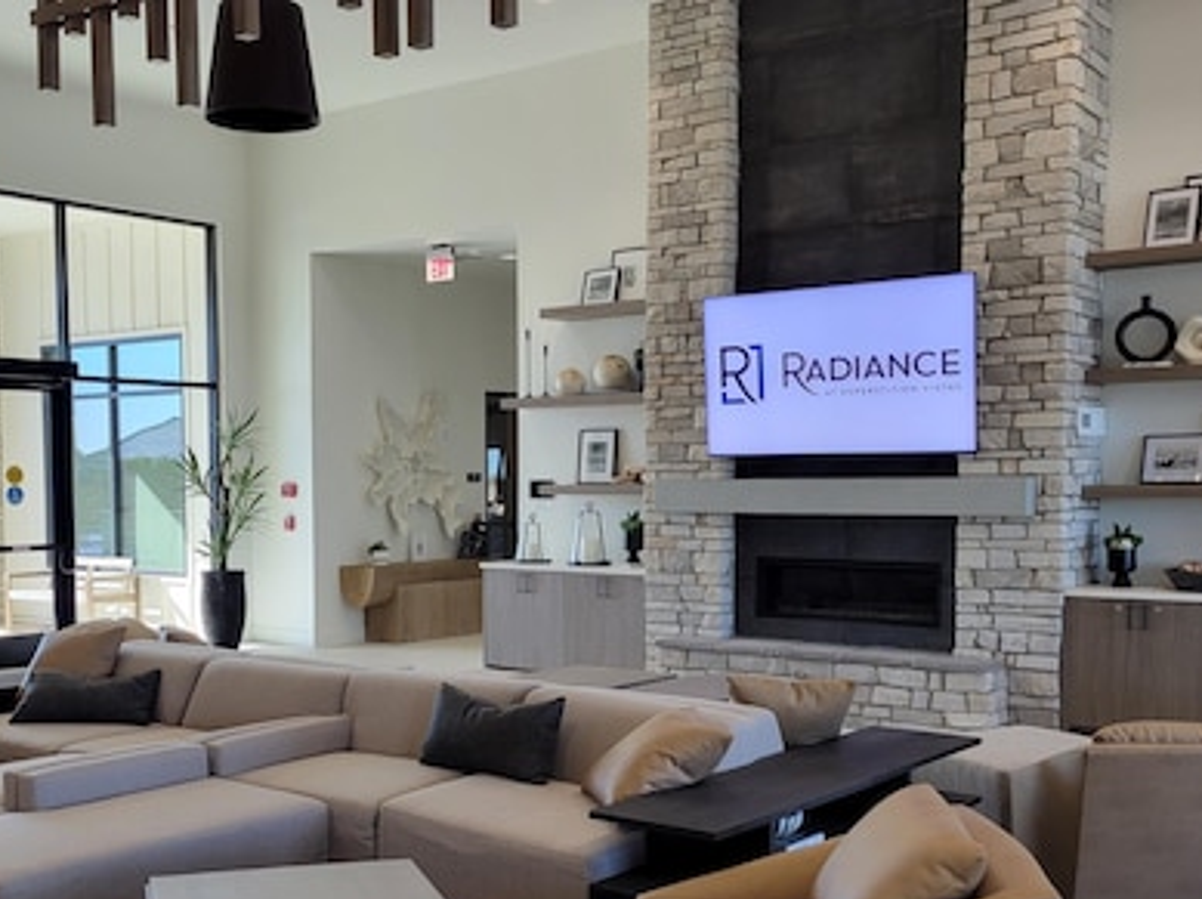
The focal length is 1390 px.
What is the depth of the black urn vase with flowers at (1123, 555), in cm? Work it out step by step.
Edge pixels: (1128, 523), (1113, 586)
Physical span ≈ 33.8 cm
Span in the image = sqrt((1128 - 1113)^2 + (586 - 523)^2) = 65 px
Distance = focal length * physical span / span in the image = 1390 * 33.8 / 65 = 722.8 cm
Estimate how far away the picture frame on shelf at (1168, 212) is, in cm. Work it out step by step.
Edge pixels: (1171, 187), (1171, 245)
Physical span ≈ 29.9 cm
Span in the image = 245 - 187 = 58 px
Distance = focal length * physical span / span in the image = 1390 * 29.9 / 58 = 716.6 cm
